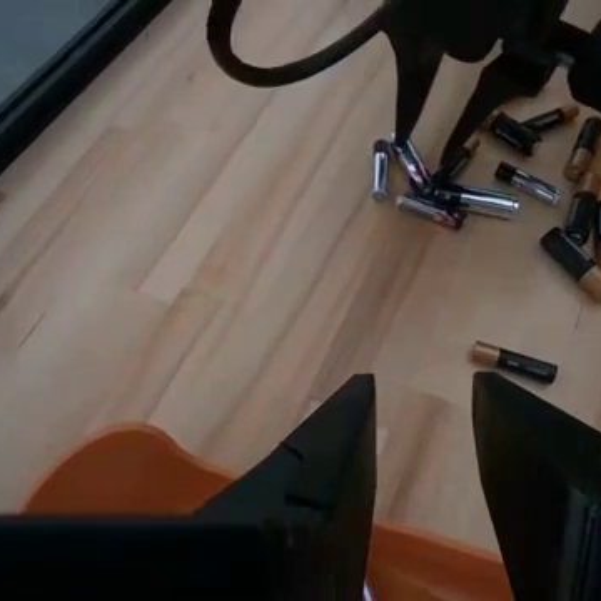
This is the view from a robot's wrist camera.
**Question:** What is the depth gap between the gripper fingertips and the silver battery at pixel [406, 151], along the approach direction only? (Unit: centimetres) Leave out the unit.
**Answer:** 25.8

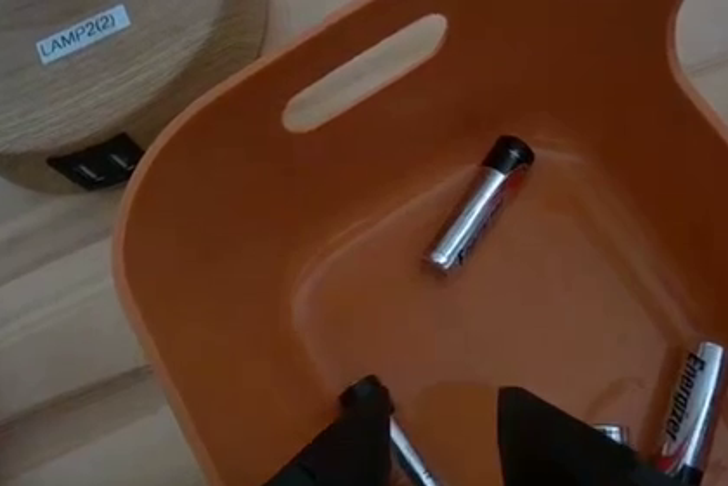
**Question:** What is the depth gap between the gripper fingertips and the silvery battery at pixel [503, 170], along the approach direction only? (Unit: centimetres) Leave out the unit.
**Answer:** 8.7

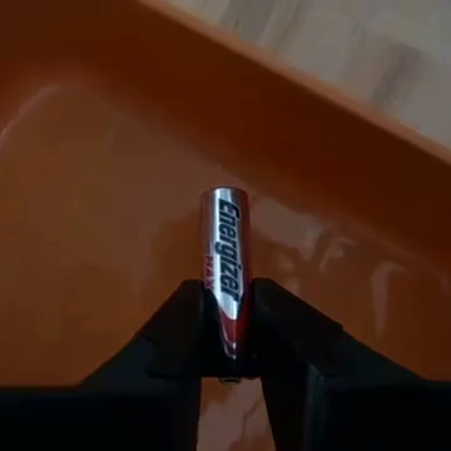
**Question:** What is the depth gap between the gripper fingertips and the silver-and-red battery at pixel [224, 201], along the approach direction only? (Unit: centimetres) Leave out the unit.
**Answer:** 0.7

